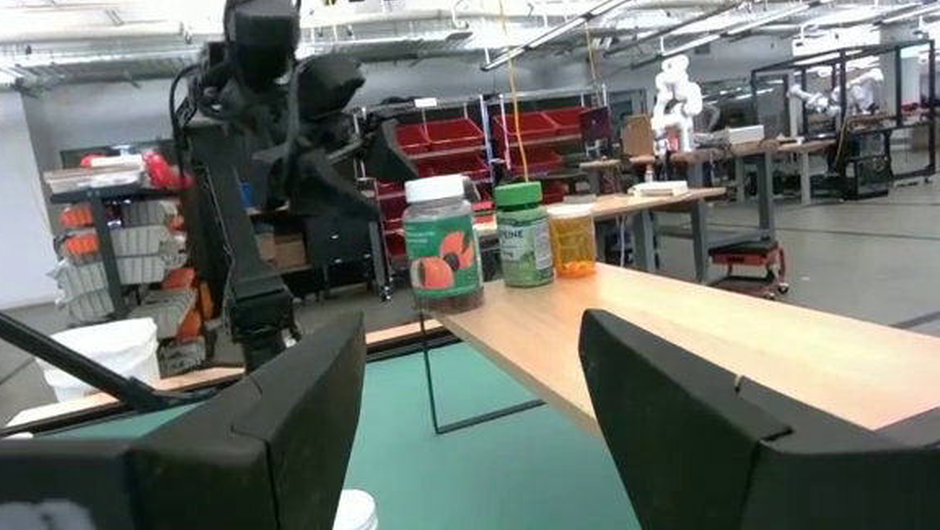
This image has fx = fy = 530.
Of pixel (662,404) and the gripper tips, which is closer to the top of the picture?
the gripper tips
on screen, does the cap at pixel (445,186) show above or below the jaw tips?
above
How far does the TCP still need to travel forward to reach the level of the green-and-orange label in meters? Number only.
0.334
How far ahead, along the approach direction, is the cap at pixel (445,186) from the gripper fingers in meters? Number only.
0.357
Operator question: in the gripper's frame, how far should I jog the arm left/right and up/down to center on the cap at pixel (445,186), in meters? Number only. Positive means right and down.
[0.010, 0.065]
